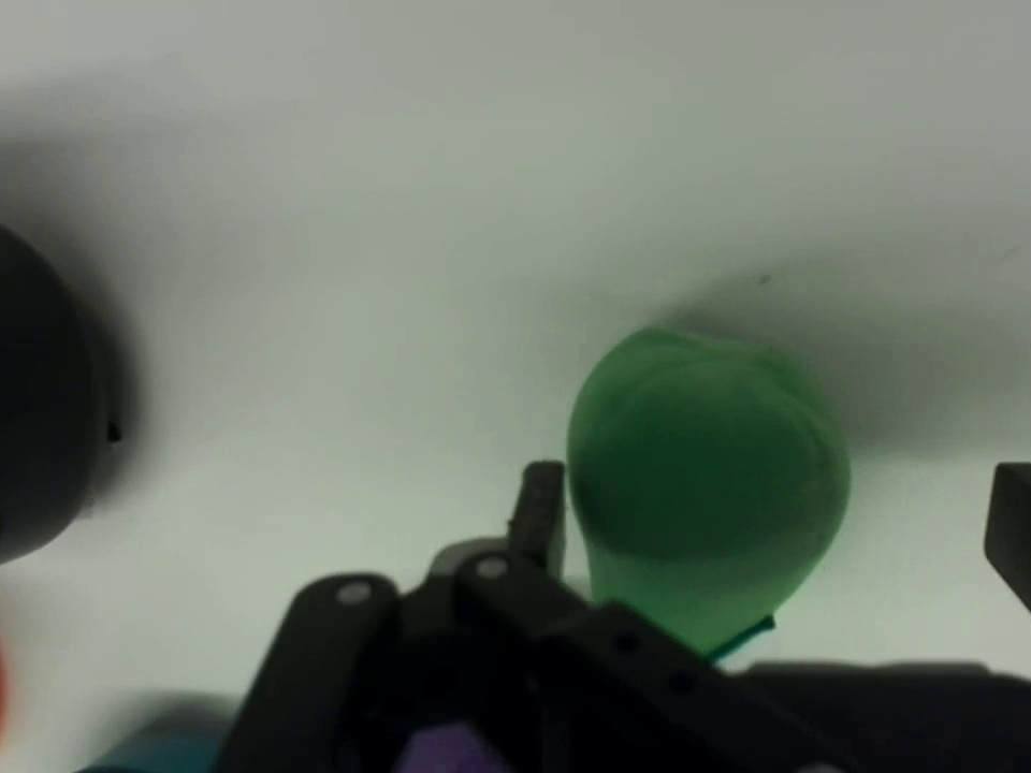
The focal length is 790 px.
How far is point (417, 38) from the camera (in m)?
0.210
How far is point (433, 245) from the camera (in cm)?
22.0
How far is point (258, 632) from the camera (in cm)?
25.8
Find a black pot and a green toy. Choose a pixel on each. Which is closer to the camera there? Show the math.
Black pot: at (18, 379), depth ≈ 20.6 cm
Green toy: at (710, 476), depth ≈ 15.5 cm
Depths: 15.5 < 20.6
Closer to the camera: green toy
